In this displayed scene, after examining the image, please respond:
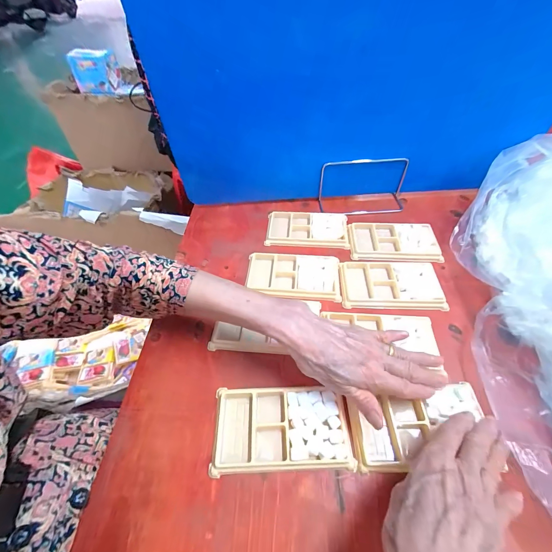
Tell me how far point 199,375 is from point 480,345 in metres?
0.337

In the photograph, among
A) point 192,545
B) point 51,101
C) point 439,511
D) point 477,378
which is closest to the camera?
point 439,511

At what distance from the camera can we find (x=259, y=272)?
17.60 inches

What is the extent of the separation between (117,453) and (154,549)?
0.293 ft

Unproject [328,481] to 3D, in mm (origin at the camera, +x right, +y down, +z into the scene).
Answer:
(49, 192, 259)

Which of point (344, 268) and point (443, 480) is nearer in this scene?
point (443, 480)

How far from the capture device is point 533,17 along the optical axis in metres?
0.306

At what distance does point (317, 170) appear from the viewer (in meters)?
0.488

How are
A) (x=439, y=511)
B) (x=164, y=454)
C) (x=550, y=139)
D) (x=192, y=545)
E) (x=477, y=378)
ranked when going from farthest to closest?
(x=550, y=139) → (x=477, y=378) → (x=164, y=454) → (x=192, y=545) → (x=439, y=511)

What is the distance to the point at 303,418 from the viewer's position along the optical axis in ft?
0.938

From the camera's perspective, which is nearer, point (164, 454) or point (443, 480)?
point (443, 480)

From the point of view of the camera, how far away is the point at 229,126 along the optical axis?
1.312 feet

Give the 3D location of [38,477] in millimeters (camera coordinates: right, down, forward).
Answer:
(-210, 179, 246)

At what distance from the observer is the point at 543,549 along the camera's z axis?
228 mm

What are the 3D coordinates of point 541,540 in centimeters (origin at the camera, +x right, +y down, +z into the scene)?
(22.0, 21.9, 23.0)

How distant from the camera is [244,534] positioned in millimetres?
238

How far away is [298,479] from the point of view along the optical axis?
261 mm

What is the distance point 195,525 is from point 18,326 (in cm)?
22.5

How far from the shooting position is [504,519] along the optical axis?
0.673 ft

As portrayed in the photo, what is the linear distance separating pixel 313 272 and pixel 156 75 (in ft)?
1.085

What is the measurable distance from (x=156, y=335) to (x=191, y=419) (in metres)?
0.119

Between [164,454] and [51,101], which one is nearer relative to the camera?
[164,454]

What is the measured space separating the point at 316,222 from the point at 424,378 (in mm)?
292
